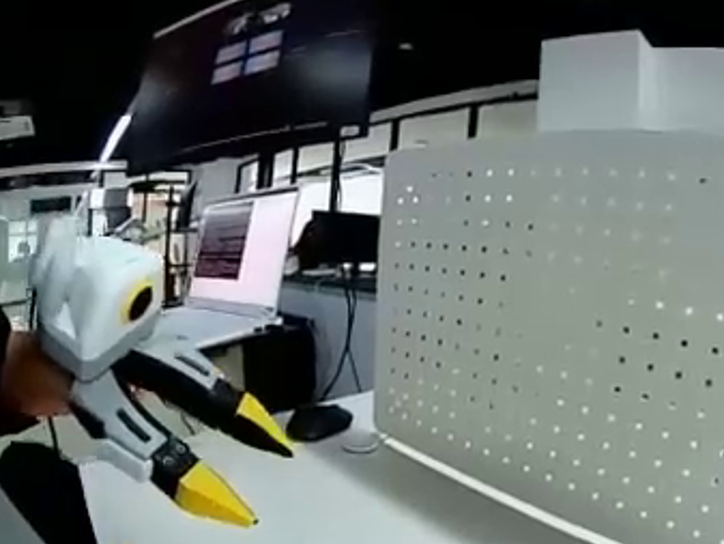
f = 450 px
Operator: depth of the laptop located at (x=237, y=261)
A. 0.25 m
B. 0.47 m
C. 0.89 m
D. 0.13 m
Robot: C
Operator: Please give distance of the wide plate located at (x=720, y=358) from the black mouse located at (x=319, y=422).
A. 0.23 m
B. 0.33 m
C. 0.49 m
Robot: C
Operator: The surface at (x=379, y=469) farther than the wide plate located at (x=720, y=358) by?
A. 0.24 m
B. 0.17 m
C. 0.12 m
Robot: A
Operator: What's the 3D distance the surface at (x=624, y=235) to the laptop located at (x=237, y=261)?
A. 0.36 m
B. 0.73 m
Robot: B
Operator: Report the depth value at the hanging screen located at (x=269, y=56).
A. 0.75 m
B. 0.41 m
Robot: A
Operator: I'm trying to figure out if the black mouse located at (x=319, y=422) or the surface at (x=624, y=235) is closer to the camera. Which?
A. the surface at (x=624, y=235)
B. the black mouse located at (x=319, y=422)
Robot: A
Operator: The surface at (x=576, y=121) is how far from the hanging screen located at (x=269, y=56)?
A. 2.49 m
B. 1.71 m
C. 3.64 m
Robot: A
